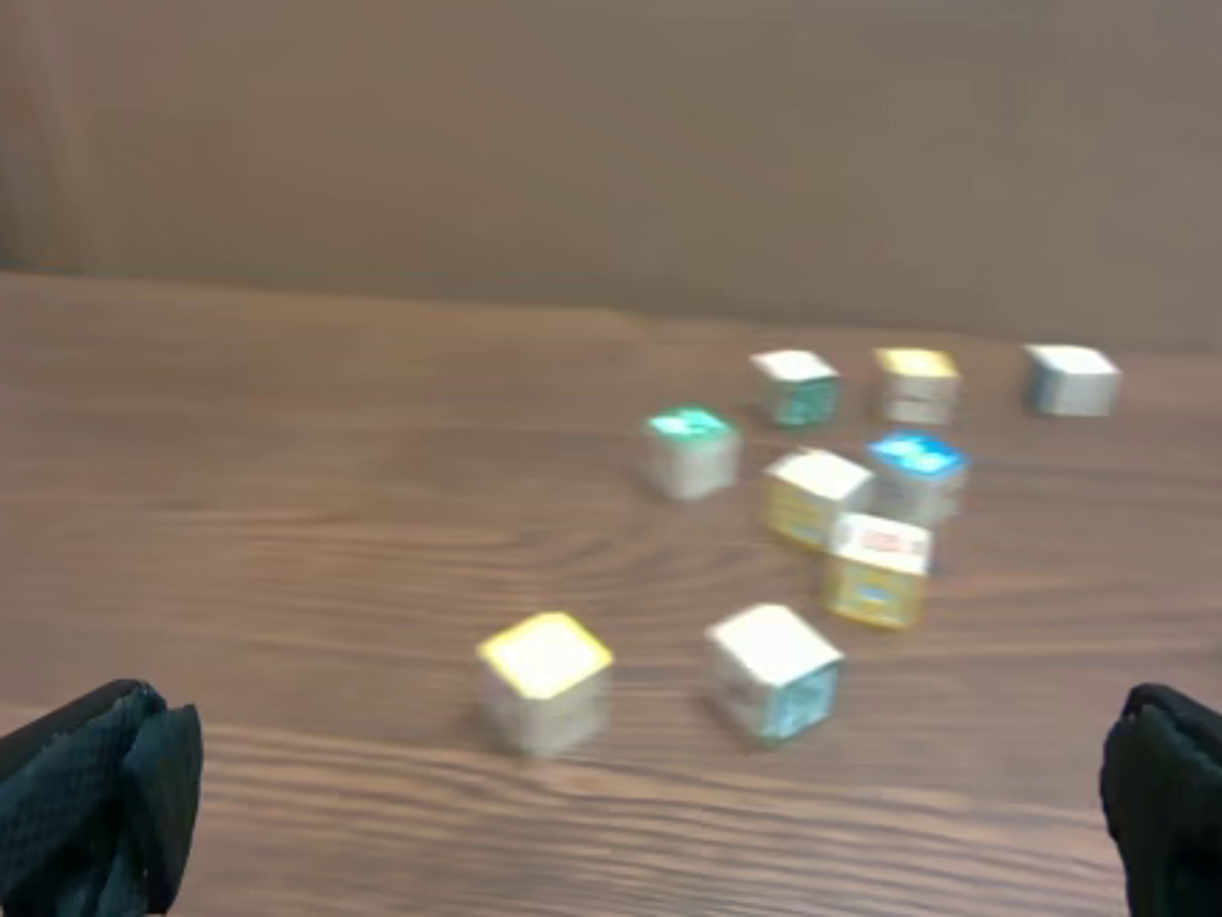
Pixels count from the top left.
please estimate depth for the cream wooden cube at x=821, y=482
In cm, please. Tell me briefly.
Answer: The estimated depth of the cream wooden cube at x=821, y=482 from the camera is 39.1 centimetres.
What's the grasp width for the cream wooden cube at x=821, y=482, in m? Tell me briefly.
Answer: The real width of the cream wooden cube at x=821, y=482 is roughly 0.036 metres.
